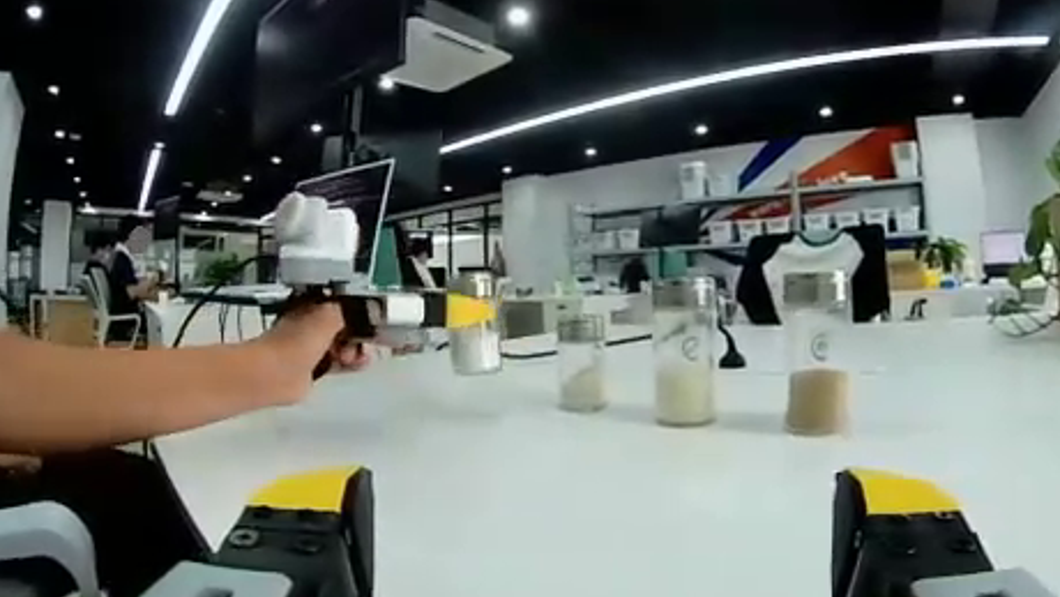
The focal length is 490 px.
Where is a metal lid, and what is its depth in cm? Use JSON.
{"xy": [809, 286], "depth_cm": 33.1}
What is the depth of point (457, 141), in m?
5.146
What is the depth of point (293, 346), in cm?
30.1
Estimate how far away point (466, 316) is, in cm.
38.1
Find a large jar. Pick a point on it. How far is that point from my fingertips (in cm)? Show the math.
Where the fingertips would meet: at (644, 456), depth ≈ 12.8 cm
Large jar: at (687, 298), depth ≈ 37.9 cm
Ahead = object depth − fingertip depth = 37.9 − 12.8 = 25.1 cm
Right of the fingertips ≈ 5.5 cm
Down from the fingertips ≈ -2.3 cm
Straight-line distance = √(ahead² + right² + down²) = √(25.1² + 5.5² + (-2.3)²) = 25.8 cm
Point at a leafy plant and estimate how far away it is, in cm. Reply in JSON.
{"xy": [943, 252], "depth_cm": 252.7}
